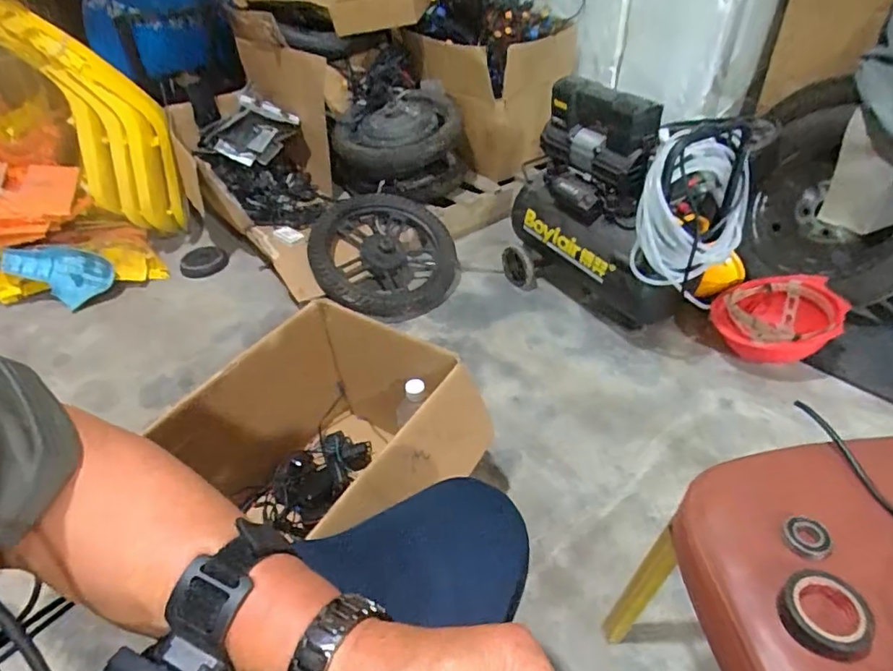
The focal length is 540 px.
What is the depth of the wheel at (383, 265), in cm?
146.6
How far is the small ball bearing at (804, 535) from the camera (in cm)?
43.1
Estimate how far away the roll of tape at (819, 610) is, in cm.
38.5
